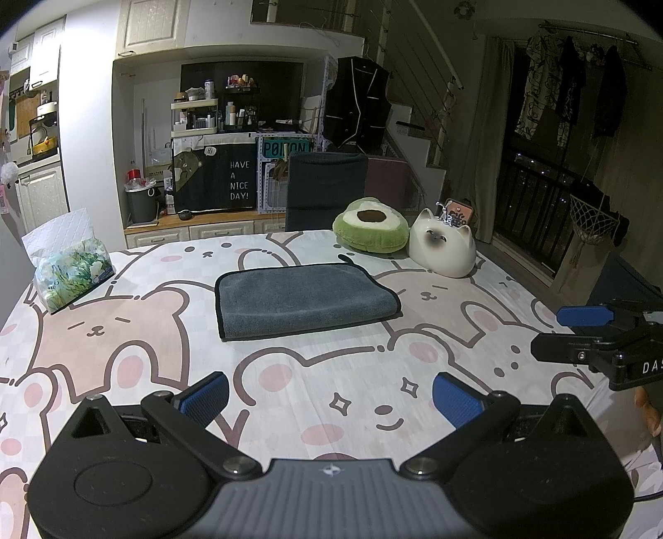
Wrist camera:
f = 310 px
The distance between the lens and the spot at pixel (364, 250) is 0.72 m.
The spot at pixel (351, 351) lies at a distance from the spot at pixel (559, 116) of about 2.44 m.
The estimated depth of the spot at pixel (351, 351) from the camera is 0.45 m.
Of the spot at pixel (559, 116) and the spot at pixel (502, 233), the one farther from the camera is the spot at pixel (502, 233).
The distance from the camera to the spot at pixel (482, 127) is 2.54 m.
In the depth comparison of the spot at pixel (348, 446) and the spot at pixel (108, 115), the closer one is the spot at pixel (348, 446).
